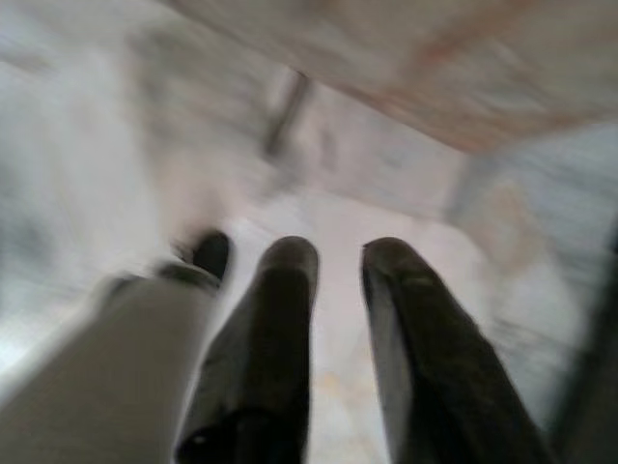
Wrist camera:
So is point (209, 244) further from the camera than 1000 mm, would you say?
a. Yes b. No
b. No
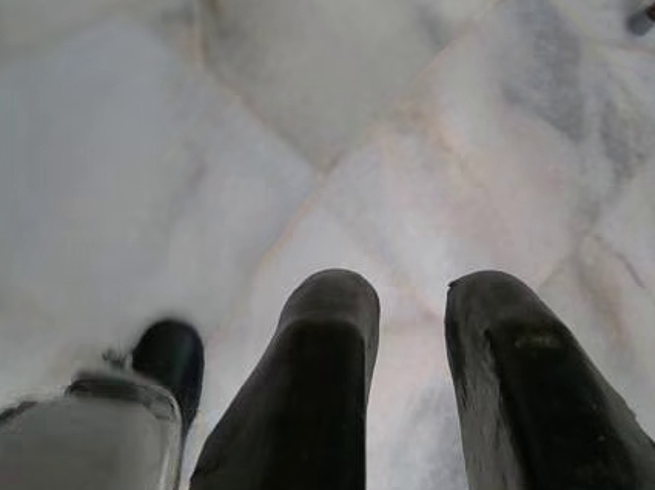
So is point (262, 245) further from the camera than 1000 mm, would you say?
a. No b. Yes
a. No
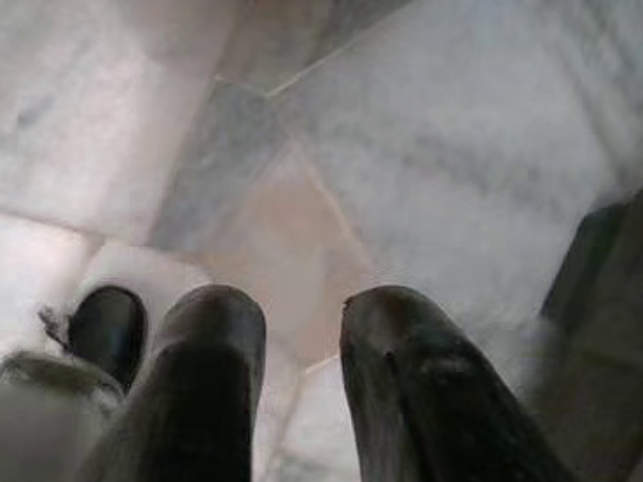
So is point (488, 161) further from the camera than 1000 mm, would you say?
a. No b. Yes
a. No
